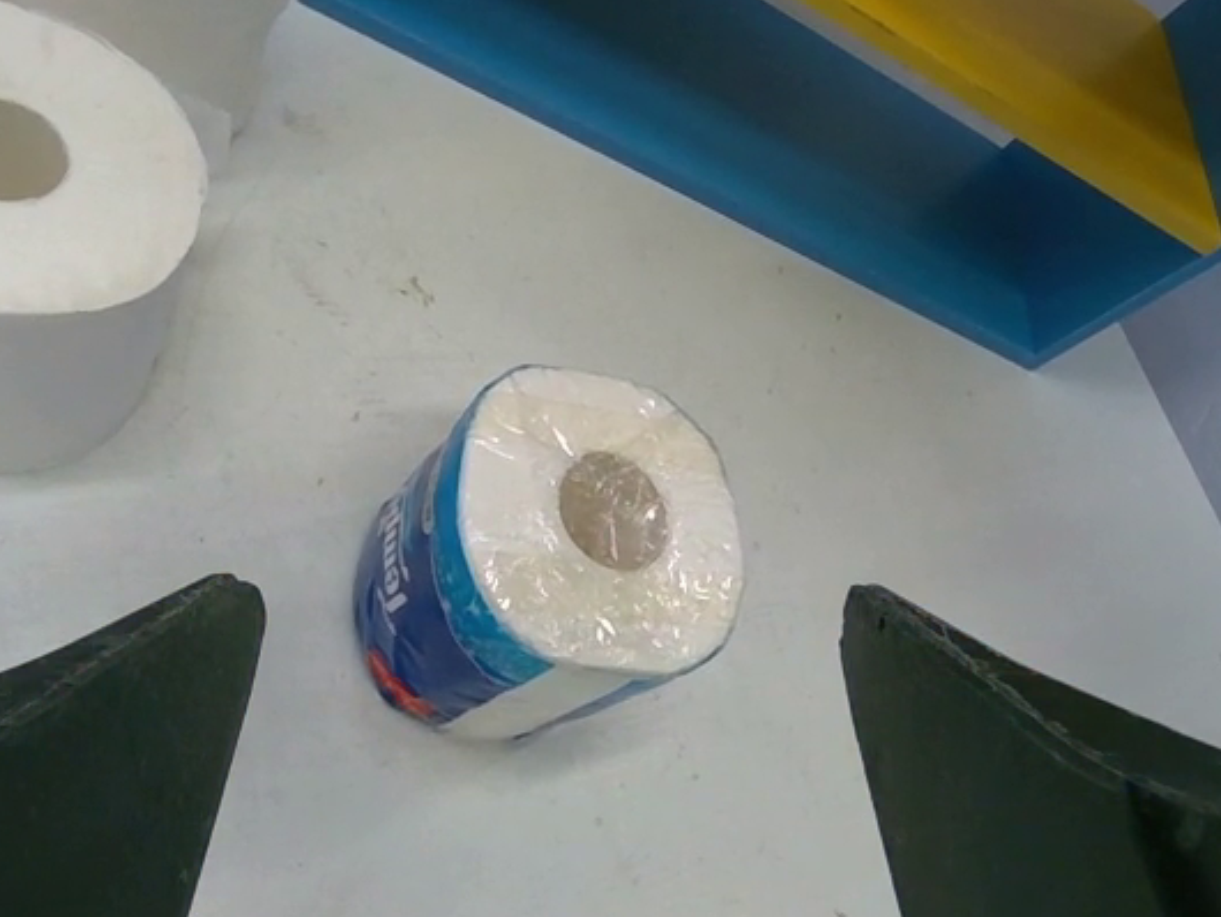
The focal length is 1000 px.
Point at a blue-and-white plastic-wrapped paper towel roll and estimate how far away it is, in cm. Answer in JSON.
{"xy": [547, 584], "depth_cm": 29.4}
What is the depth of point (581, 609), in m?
0.296
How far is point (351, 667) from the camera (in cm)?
37.1
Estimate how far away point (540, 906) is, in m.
0.369
